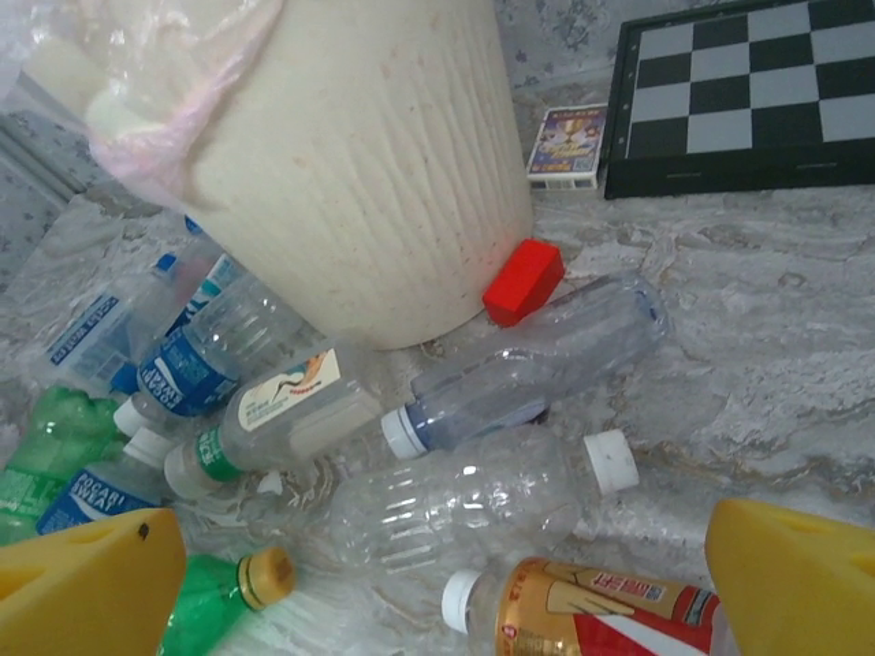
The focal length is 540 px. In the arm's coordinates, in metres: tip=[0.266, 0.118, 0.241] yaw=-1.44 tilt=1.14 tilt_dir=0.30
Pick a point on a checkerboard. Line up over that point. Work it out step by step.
Checkerboard: pixel (758, 81)
Going straight down, the gripper lands at: (587, 648)
Offset right in the image: about 0.185 m
Offset up in the image: about 0.344 m
Image right, in the arm's axes = (cos(yaw), sin(yaw)) = (cos(-1.44), sin(-1.44)) = (0.130, -0.991)
Image up, in the arm's axes = (-sin(yaw), cos(yaw)) = (0.991, 0.130)
Move = offset right * image right + offset up * image up = 0.185 * (0.130, -0.991) + 0.344 * (0.991, 0.130) = (0.365, -0.139) m
Goal = tip + move = (0.266, 0.118) + (0.365, -0.139) = (0.631, -0.021) m
Distance to move = sqrt(0.365^2 + (-0.139)^2) = 0.391 m
Already lined up (within 0.02 m)? 0.391 >= 0.02, so no
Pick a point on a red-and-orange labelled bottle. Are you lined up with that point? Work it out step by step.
Red-and-orange labelled bottle: pixel (536, 607)
Going straight down, the gripper lands at: (587, 648)
Offset right in the image: about -0.020 m
Offset up in the image: about 0.018 m
Image right, in the arm's axes = (cos(yaw), sin(yaw)) = (cos(-1.44), sin(-1.44)) = (0.130, -0.991)
Image up, in the arm's axes = (-sin(yaw), cos(yaw)) = (0.991, 0.130)
Move = offset right * image right + offset up * image up = -0.020 * (0.130, -0.991) + 0.018 * (0.991, 0.130) = (0.015, 0.022) m
Goal = tip + move = (0.266, 0.118) + (0.015, 0.022) = (0.281, 0.140) m
Distance to move = sqrt(0.015^2 + 0.022^2) = 0.027 m
Lined up (within 0.02 m)? 0.027 >= 0.02, so no
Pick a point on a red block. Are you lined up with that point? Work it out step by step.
Red block: pixel (533, 272)
Going straight down, the gripper lands at: (587, 648)
Offset right in the image: about 0.002 m
Offset up in the image: about 0.229 m
Image right, in the arm's axes = (cos(yaw), sin(yaw)) = (cos(-1.44), sin(-1.44)) = (0.130, -0.991)
Image up, in the arm's axes = (-sin(yaw), cos(yaw)) = (0.991, 0.130)
Move = offset right * image right + offset up * image up = 0.002 * (0.130, -0.991) + 0.229 * (0.991, 0.130) = (0.227, 0.028) m
Goal = tip + move = (0.266, 0.118) + (0.227, 0.028) = (0.493, 0.146) m
Distance to move = sqrt(0.227^2 + 0.028^2) = 0.229 m
Lined up (within 0.02 m)? 0.229 >= 0.02, so no
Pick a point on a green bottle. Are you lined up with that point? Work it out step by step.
Green bottle: pixel (74, 433)
Going straight down, the gripper lands at: (587, 648)
Offset right in the image: about -0.371 m
Offset up in the image: about 0.169 m
Image right, in the arm's axes = (cos(yaw), sin(yaw)) = (cos(-1.44), sin(-1.44)) = (0.130, -0.991)
Image up, in the arm's axes = (-sin(yaw), cos(yaw)) = (0.991, 0.130)
Move = offset right * image right + offset up * image up = -0.371 * (0.130, -0.991) + 0.169 * (0.991, 0.130) = (0.119, 0.390) m
Goal = tip + move = (0.266, 0.118) + (0.119, 0.390) = (0.385, 0.508) m
Distance to move = sqrt(0.119^2 + 0.390^2) = 0.408 m
Lined up (within 0.02 m)? 0.408 >= 0.02, so no
